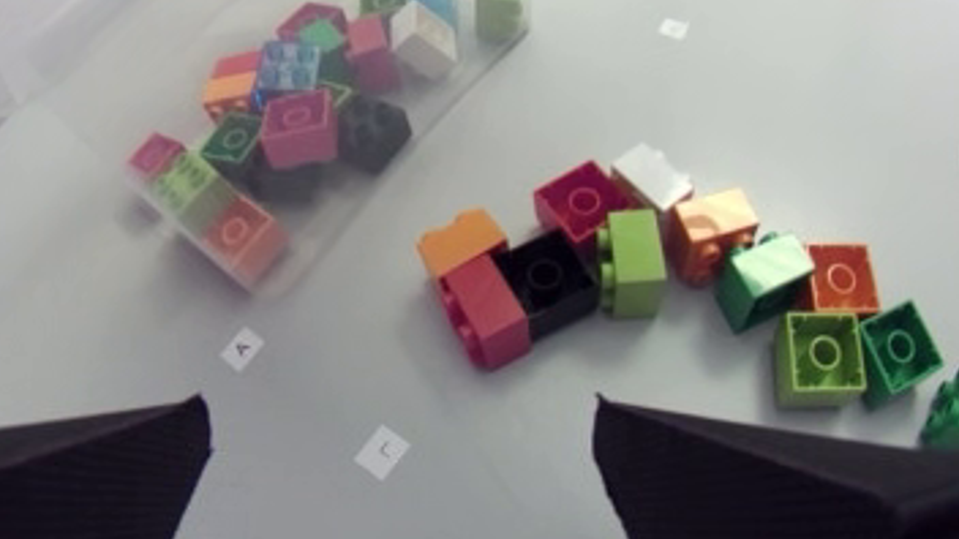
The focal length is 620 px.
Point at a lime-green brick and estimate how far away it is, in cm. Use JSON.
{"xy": [627, 238], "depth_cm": 22.2}
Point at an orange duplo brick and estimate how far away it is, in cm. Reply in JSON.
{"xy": [469, 238], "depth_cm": 24.0}
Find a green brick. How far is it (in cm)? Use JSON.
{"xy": [821, 371], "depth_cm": 18.6}
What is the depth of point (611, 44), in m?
0.323
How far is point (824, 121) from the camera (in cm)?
26.2
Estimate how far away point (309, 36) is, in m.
0.211
